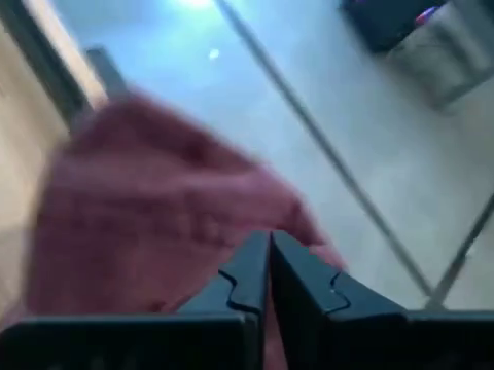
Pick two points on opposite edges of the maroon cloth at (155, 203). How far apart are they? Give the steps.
Physical size: about 11.4 cm
Endpoints: (40, 207), (297, 199)
Size in the image = sqrt((297 - 40)^2 + (207 - 199)^2) = 257 px
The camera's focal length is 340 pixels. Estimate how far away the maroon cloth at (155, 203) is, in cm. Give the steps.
Depth = focal length * physical size / size in the image = 340 * 11.4 / 257 = 15.1 cm
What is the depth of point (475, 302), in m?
1.843
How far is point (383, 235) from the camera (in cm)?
170.0
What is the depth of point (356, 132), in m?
1.961
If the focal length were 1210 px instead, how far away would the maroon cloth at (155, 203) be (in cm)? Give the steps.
Depth = focal length * physical size / size in the image = 1210 * 11.4 / 257 = 53.7 cm
